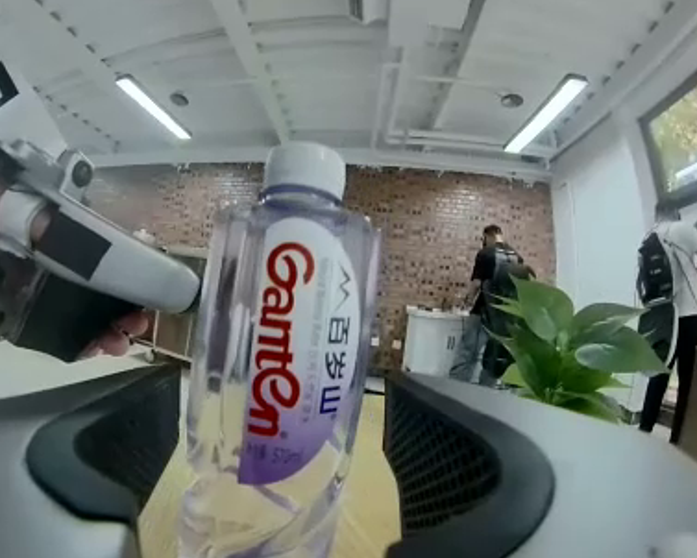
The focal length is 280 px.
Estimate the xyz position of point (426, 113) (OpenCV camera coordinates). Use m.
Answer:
(1.023, -1.949, 3.081)

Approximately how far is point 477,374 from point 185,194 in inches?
159.46

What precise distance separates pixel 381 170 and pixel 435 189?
0.682 m

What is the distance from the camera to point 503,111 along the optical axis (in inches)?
111.49

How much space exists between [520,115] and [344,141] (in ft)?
7.111

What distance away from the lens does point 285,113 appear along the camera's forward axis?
10.543 feet

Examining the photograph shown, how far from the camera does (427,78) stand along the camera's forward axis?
7.681 ft

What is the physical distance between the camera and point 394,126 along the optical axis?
308.1 centimetres

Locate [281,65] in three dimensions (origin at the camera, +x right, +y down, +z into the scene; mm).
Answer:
(-582, -2164, 2291)

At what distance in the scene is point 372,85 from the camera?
2.634 metres

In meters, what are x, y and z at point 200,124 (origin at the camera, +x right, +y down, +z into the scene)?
(-2.190, -2.361, 3.448)

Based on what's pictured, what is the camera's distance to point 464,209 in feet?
10.814

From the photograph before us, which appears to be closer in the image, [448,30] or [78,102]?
[448,30]

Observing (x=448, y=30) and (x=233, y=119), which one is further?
(x=233, y=119)

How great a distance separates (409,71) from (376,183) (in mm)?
1317

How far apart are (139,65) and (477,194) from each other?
4.288 m

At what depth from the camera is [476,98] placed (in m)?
2.667

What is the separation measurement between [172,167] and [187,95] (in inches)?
42.52

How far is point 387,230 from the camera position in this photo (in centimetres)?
328.6

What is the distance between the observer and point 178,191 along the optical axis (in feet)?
10.682

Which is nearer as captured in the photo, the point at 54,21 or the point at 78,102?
the point at 54,21
